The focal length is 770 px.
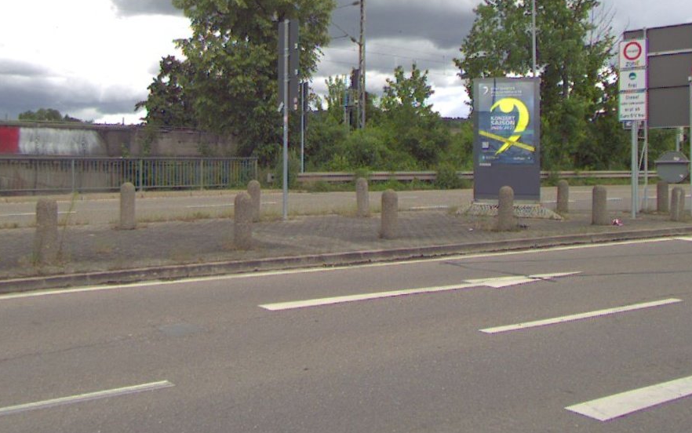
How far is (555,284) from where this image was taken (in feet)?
30.2

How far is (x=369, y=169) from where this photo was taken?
29433mm

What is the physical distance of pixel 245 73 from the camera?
86.5ft

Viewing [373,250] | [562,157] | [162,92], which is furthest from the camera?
[162,92]

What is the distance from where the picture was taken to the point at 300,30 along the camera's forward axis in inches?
1108

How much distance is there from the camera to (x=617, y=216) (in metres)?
17.0

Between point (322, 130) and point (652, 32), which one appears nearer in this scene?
point (652, 32)

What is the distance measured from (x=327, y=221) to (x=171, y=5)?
1759 cm

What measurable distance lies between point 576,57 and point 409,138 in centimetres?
1221

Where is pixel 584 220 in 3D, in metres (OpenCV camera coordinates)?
(4.28, 0.04, 15.03)

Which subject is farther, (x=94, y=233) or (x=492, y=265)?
(x=94, y=233)

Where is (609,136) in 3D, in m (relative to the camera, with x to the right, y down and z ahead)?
(13.77, -4.18, 43.60)

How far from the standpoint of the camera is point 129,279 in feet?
27.5

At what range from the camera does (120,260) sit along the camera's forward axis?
8673 mm

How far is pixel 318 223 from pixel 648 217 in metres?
6.98

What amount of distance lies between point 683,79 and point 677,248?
24.9 ft

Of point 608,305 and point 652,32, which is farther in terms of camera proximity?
point 652,32

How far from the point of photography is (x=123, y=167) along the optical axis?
3063 cm

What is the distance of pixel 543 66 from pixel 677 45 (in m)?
21.7

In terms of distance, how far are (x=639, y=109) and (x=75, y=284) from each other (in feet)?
43.5

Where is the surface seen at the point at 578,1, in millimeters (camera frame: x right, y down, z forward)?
(11408, -10328, 39930)

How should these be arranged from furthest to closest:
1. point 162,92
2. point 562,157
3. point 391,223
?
point 162,92
point 562,157
point 391,223

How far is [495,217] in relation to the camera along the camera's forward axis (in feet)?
45.6
